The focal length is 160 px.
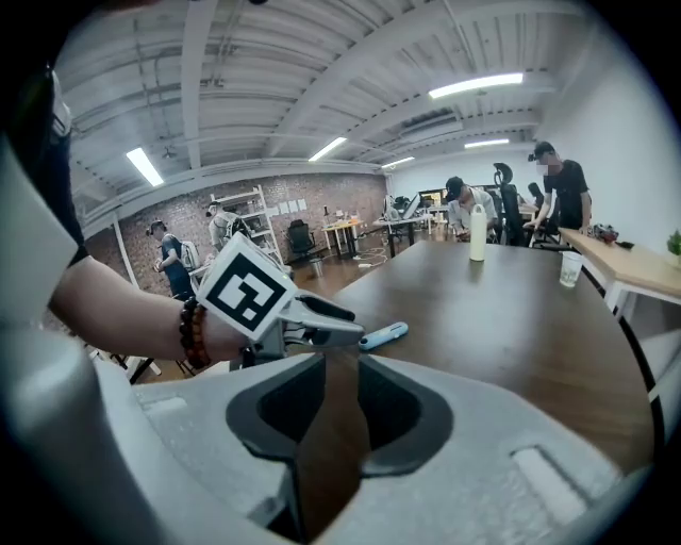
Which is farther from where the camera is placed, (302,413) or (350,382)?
(350,382)

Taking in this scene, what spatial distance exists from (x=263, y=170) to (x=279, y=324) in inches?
167.50

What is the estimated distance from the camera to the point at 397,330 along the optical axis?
0.298 m

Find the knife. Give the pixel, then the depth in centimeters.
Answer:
(383,335), 29.2 centimeters

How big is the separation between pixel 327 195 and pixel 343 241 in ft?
4.723

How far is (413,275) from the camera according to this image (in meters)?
0.544

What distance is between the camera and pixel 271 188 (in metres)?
3.463

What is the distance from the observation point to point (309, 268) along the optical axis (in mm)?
3640

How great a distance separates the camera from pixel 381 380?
0.076m

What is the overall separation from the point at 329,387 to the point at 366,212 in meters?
5.804

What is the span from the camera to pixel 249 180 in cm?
310.4

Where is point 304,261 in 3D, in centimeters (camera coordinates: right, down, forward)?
(-98.1, -31.2, 422.9)

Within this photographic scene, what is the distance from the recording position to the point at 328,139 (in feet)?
10.431

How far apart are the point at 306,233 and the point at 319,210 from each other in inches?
39.96

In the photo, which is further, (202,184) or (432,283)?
(202,184)

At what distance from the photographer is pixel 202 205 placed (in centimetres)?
258.4

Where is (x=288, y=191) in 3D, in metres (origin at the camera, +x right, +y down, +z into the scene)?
(-1.340, -2.085, 3.735)
